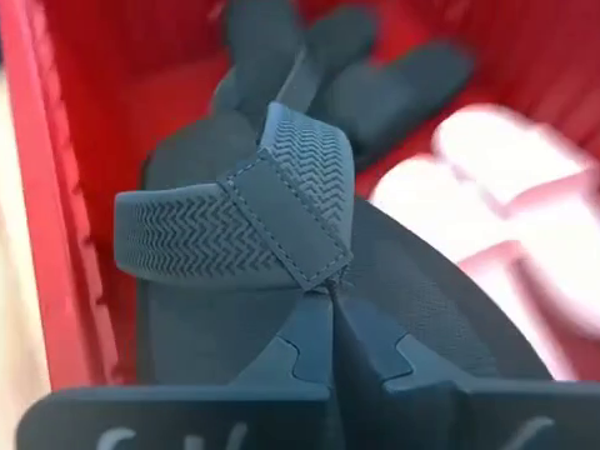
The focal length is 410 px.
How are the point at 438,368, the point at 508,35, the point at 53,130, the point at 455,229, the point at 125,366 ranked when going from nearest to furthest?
the point at 438,368 < the point at 125,366 < the point at 53,130 < the point at 455,229 < the point at 508,35

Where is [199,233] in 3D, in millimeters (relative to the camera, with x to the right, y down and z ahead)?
(-28, 2, 113)

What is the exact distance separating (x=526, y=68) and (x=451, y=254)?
0.212 metres

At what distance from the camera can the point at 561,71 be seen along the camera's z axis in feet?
1.194

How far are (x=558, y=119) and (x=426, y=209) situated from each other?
0.161 metres

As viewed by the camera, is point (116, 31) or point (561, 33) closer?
point (561, 33)

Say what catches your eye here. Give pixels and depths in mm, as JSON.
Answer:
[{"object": "black flip-flop", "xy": [259, 231], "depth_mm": 107}]

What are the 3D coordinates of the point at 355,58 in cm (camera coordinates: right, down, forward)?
(6.4, -19.3, 47.0)

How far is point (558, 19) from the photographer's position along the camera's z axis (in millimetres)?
346

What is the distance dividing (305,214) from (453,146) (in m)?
0.347

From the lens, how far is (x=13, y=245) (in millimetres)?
390

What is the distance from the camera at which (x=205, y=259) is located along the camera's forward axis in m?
0.113

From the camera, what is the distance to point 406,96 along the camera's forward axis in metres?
0.415

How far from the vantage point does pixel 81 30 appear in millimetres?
353

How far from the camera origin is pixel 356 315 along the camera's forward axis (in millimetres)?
83

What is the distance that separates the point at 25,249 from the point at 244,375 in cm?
41.8

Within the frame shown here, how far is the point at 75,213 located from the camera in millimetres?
196

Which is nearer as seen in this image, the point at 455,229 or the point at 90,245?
the point at 90,245
